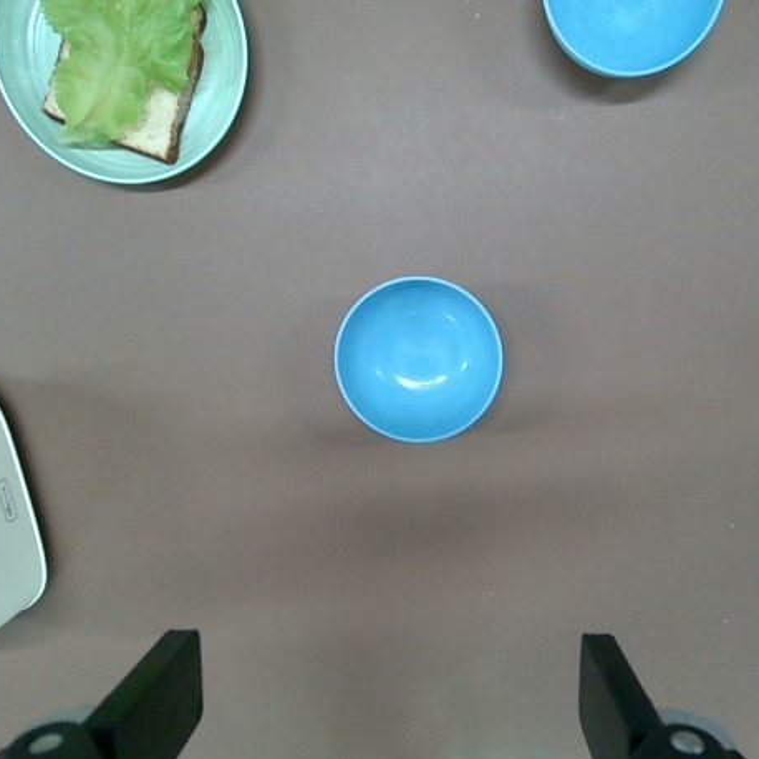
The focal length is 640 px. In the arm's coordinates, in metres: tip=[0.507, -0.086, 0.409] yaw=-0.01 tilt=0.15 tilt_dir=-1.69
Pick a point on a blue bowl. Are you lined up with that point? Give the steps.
Blue bowl: at (420, 347)
Where the gripper would land: (429, 369)
Offset right in the image ≈ -0.007 m
Offset up in the image ≈ 0.019 m
Image right, in the arm's axes = (cos(yaw), sin(yaw)) = (cos(-0.01), sin(-0.01)) = (1.000, -0.010)
Image up, in the arm's axes = (-sin(yaw), cos(yaw)) = (0.010, 1.000)
Move = offset right × image right + offset up × image up = -0.007 × (1.000, -0.010) + 0.019 × (0.010, 1.000) = (-0.007, 0.019) m
New position = tip + move = (0.507, -0.086) + (-0.007, 0.019) = (0.500, -0.067) m
Distance to move = √((-0.007)² + 0.019²) = 0.02025 m
Lined up (within 0.02 m)? 0.02025 ≥ 0.02, so no
